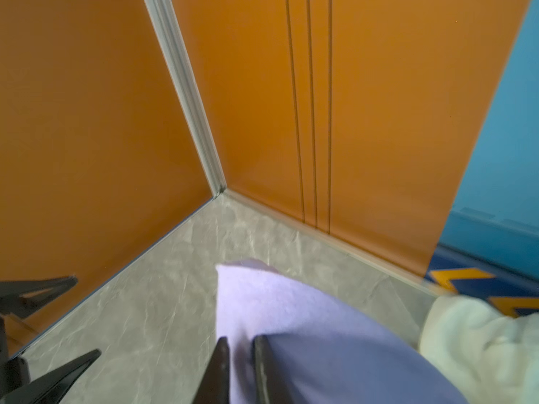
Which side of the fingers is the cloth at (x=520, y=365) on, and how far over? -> Right 28.6 centimetres
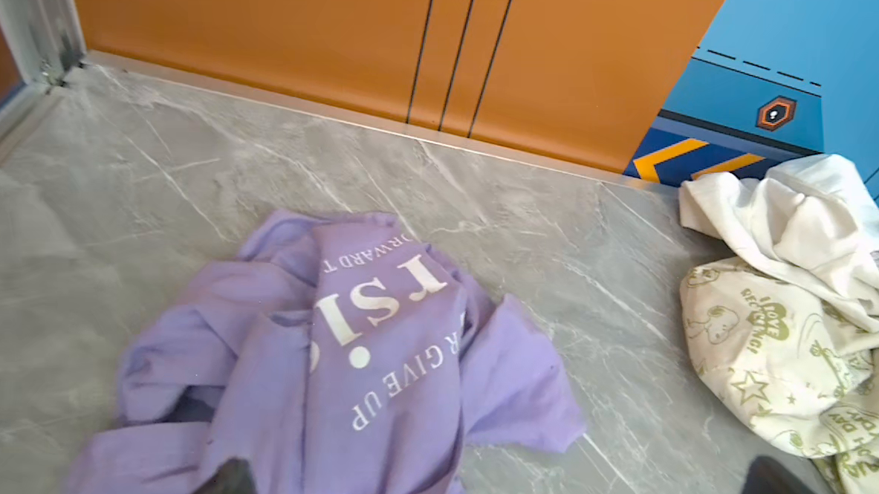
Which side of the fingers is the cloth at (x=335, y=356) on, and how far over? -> Left 8.9 centimetres
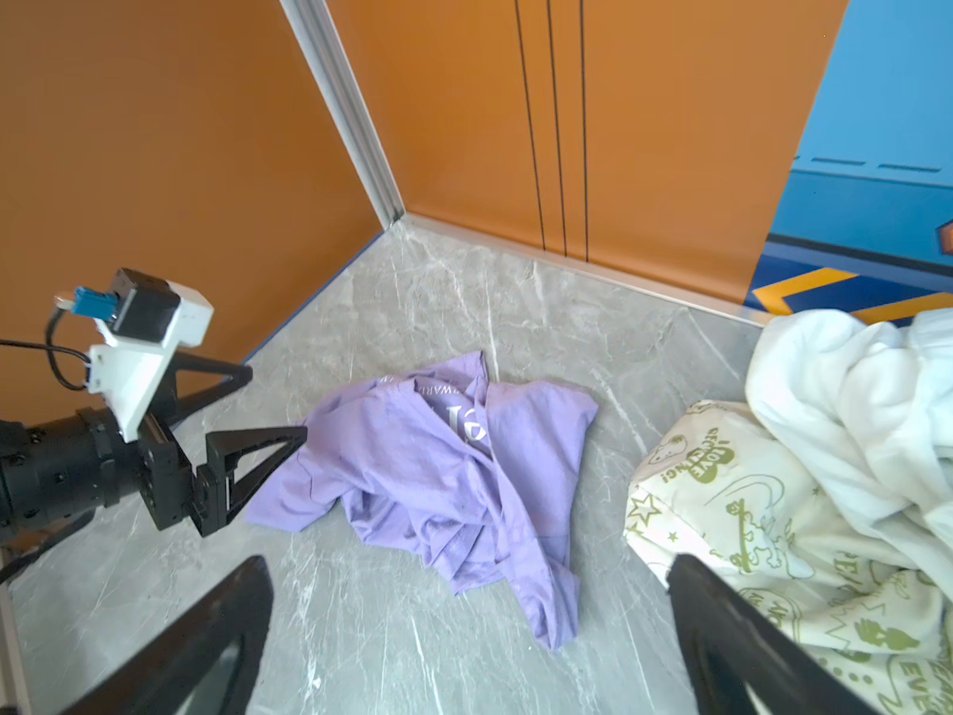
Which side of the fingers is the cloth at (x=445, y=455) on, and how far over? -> Left 2.1 centimetres
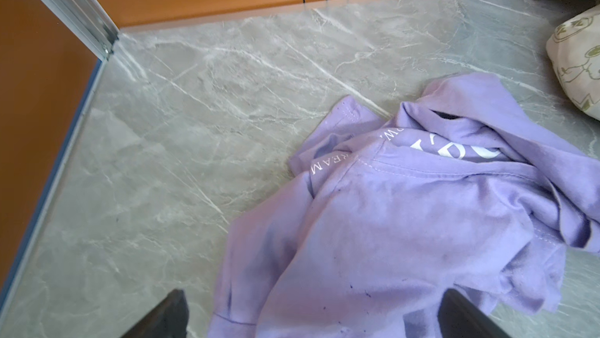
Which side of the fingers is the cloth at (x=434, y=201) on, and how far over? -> Right 8.7 centimetres
